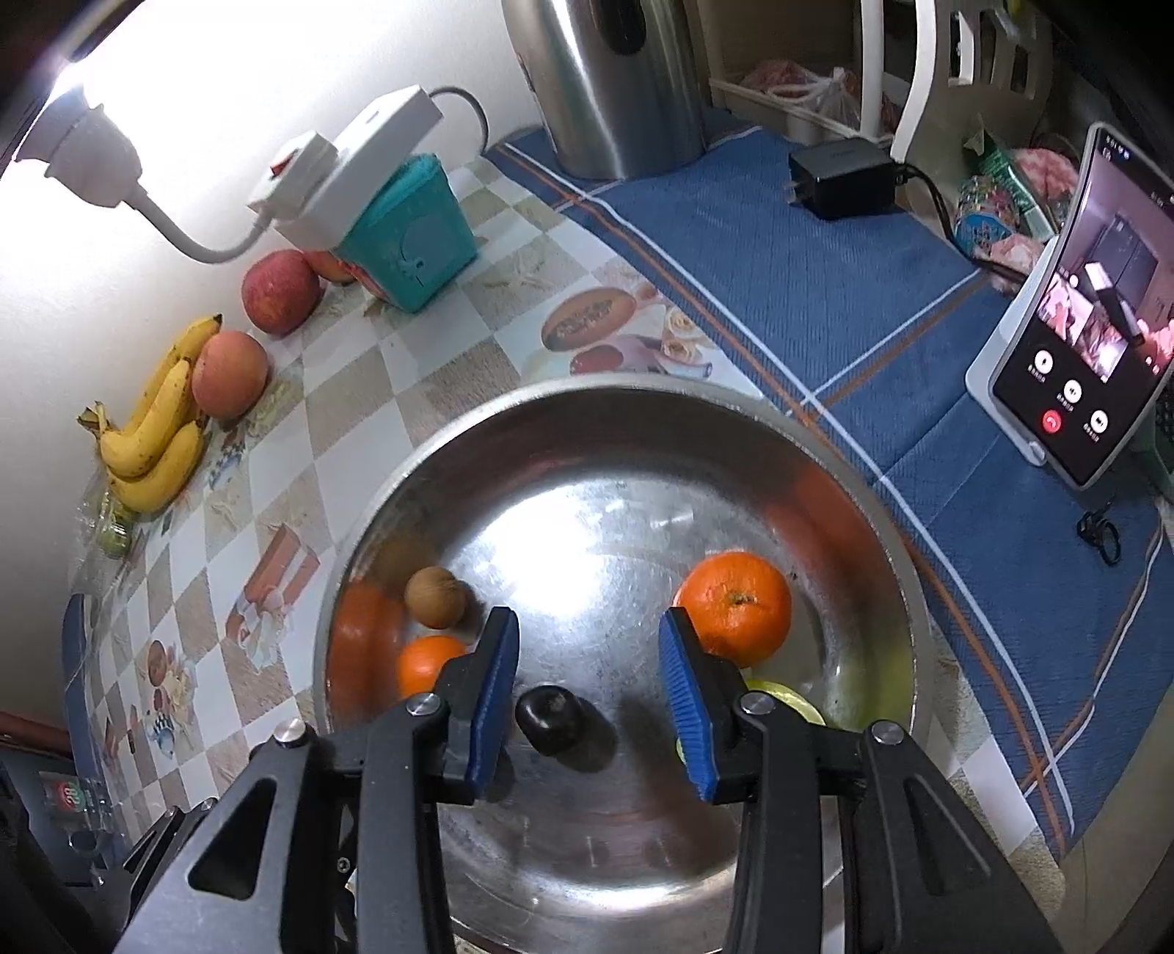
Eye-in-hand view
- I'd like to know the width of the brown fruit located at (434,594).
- 0.026 m
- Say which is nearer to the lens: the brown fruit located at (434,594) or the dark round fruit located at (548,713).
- The dark round fruit
